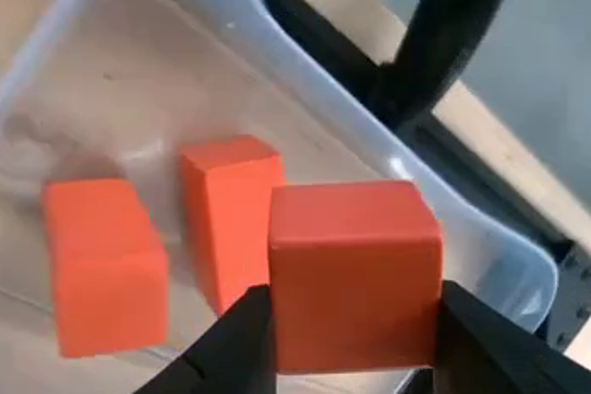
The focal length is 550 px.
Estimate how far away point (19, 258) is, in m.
0.199
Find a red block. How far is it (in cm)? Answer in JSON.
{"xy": [230, 168], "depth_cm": 18.3}
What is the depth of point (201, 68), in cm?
20.2
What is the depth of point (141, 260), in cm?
14.9
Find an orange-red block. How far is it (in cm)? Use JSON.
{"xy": [355, 231], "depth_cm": 9.4}
